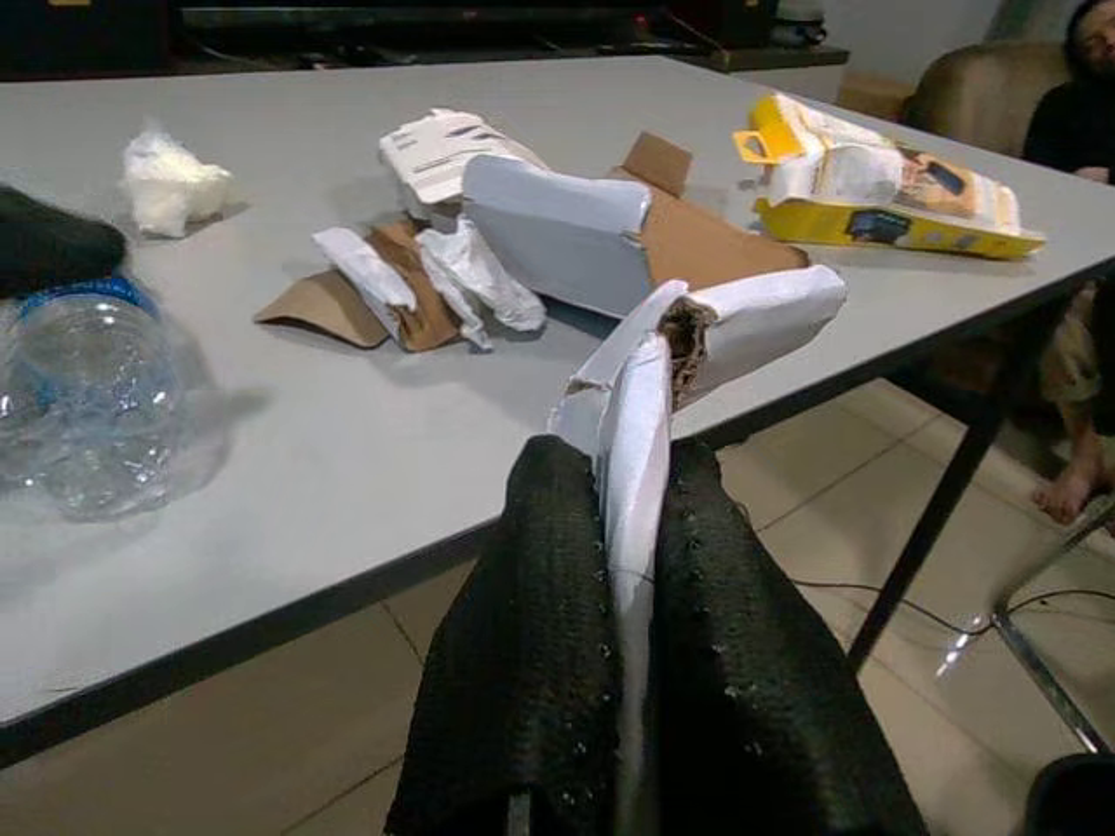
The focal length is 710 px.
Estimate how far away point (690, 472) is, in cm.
7.8
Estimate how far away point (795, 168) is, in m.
0.416
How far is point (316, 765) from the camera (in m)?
0.837
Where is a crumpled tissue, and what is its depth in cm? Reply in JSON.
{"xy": [169, 180], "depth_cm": 38.2}
